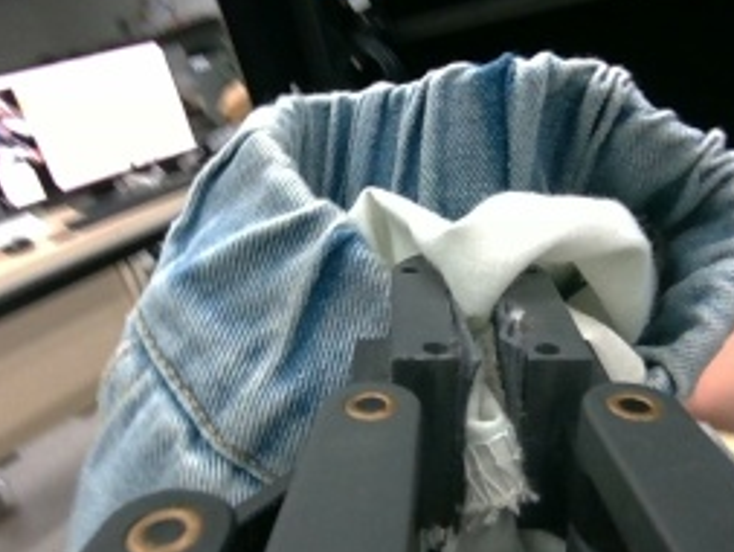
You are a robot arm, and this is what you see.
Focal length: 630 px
Q1. What's the distance to the surface at (33, 396) from the camera position?
A1. The surface at (33, 396) sits about 5.4 feet away.

Q2. Based on this photo, what's the distance between the surface at (68, 283) and the surface at (126, 297)?
A2. Estimated: 0.5 feet.

Q3. Depth to the surface at (596, 414), please.
A3. 0.2 feet from the camera.

Q4. I'm trying to figure out if the surface at (33, 466) or the surface at (68, 283) is closer to the camera. Which?
A4. The surface at (68, 283) sits closer.

Q5. Estimate the camera's range to the surface at (114, 326).
A5. That's 5.8 feet.

Q6. Is the surface at (541, 477) nearer the camera than the surface at (126, 297), or is it the reverse?
A6. the surface at (541, 477)

Q7. Can you estimate how far the surface at (114, 326) is from the surface at (541, 477)?
A7. roughly 6.0 feet

